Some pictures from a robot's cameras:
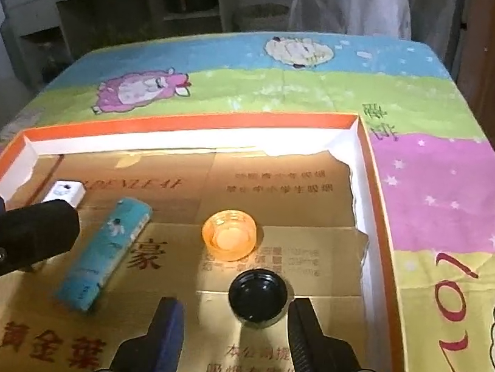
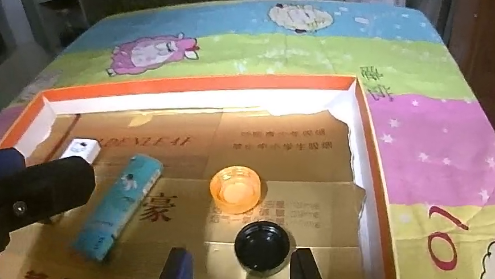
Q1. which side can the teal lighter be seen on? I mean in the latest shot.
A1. Left

